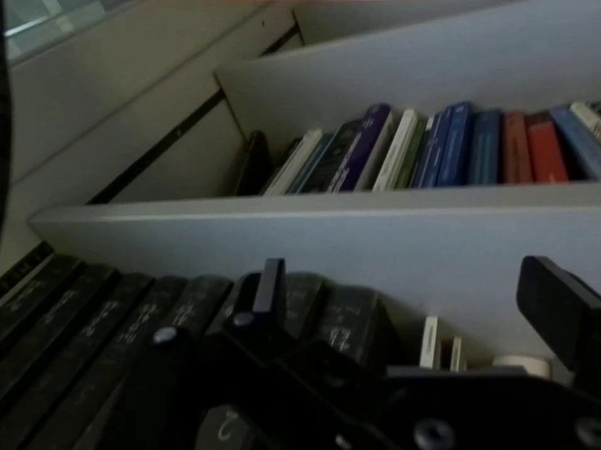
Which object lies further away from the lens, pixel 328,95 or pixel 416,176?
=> pixel 328,95
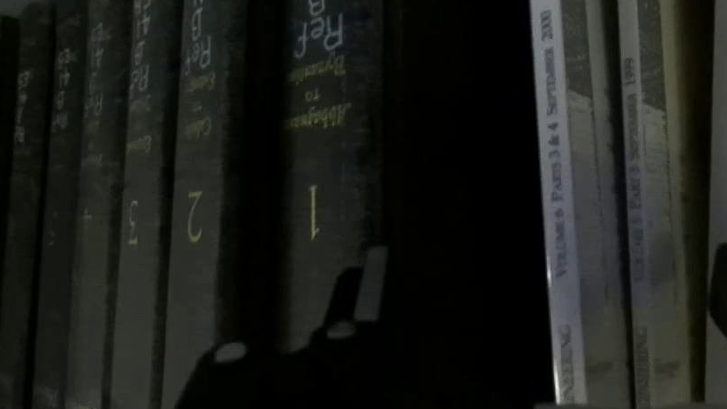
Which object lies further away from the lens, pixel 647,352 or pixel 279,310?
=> pixel 279,310
